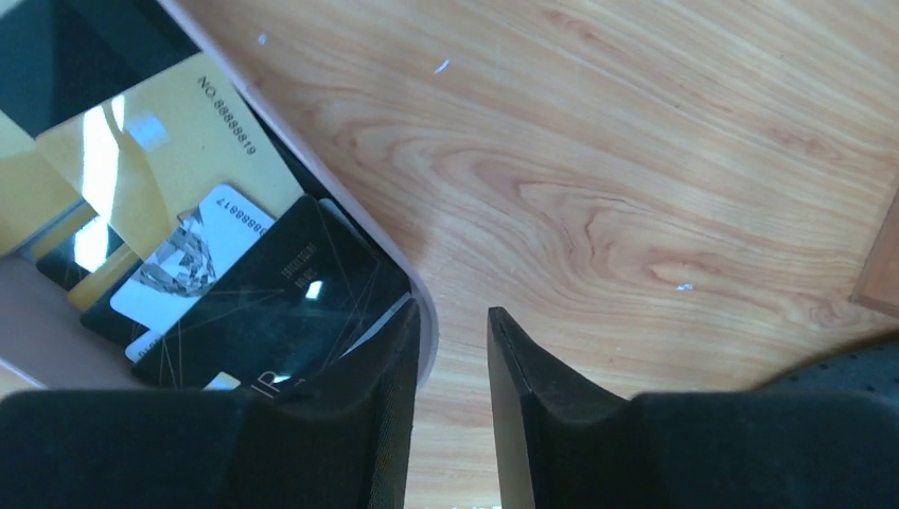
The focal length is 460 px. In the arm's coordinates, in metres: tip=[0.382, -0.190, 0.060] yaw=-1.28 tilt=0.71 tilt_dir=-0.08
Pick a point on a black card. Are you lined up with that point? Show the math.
Black card: at (307, 291)
Spot straight below the gripper: (427, 283)
Error right in the image ≈ -0.047 m
Error up in the image ≈ 0.004 m
Image right, in the arm's axes = (cos(yaw), sin(yaw)) = (cos(-1.28), sin(-1.28)) = (0.287, -0.958)
Image up, in the arm's axes = (-sin(yaw), cos(yaw)) = (0.958, 0.287)
Move = error right × image right + error up × image up = -0.047 × (0.287, -0.958) + 0.004 × (0.958, 0.287) = (-0.010, 0.046) m
Target = tip + move = (0.382, -0.190) + (-0.010, 0.046) = (0.372, -0.144) m
Length of the move = √((-0.010)² + 0.046²) = 0.047 m
Lined up (within 0.02 m)? 0.047 ≥ 0.02, so no
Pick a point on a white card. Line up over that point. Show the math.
White card: at (223, 227)
Spot straight below the gripper: (427, 283)
Error right in the image ≈ -0.072 m
Error up in the image ≈ 0.028 m
Image right, in the arm's axes = (cos(yaw), sin(yaw)) = (cos(-1.28), sin(-1.28)) = (0.287, -0.958)
Image up, in the arm's axes = (-sin(yaw), cos(yaw)) = (0.958, 0.287)
Move = error right × image right + error up × image up = -0.072 × (0.287, -0.958) + 0.028 × (0.958, 0.287) = (0.006, 0.077) m
Target = tip + move = (0.382, -0.190) + (0.006, 0.077) = (0.388, -0.113) m
Length of the move = √(0.006² + 0.077²) = 0.077 m
Lined up already (within 0.02 m)? 0.077 ≥ 0.02, so no
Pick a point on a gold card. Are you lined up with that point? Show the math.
Gold card: at (170, 140)
Spot straight below the gripper: (427, 283)
Error right in the image ≈ -0.084 m
Error up in the image ≈ 0.054 m
Image right, in the arm's axes = (cos(yaw), sin(yaw)) = (cos(-1.28), sin(-1.28)) = (0.287, -0.958)
Image up, in the arm's axes = (-sin(yaw), cos(yaw)) = (0.958, 0.287)
Move = error right × image right + error up × image up = -0.084 × (0.287, -0.958) + 0.054 × (0.958, 0.287) = (0.028, 0.096) m
Target = tip + move = (0.382, -0.190) + (0.028, 0.096) = (0.410, -0.094) m
Length of the move = √(0.028² + 0.096²) = 0.100 m
Lined up (within 0.02 m)? 0.100 ≥ 0.02, so no
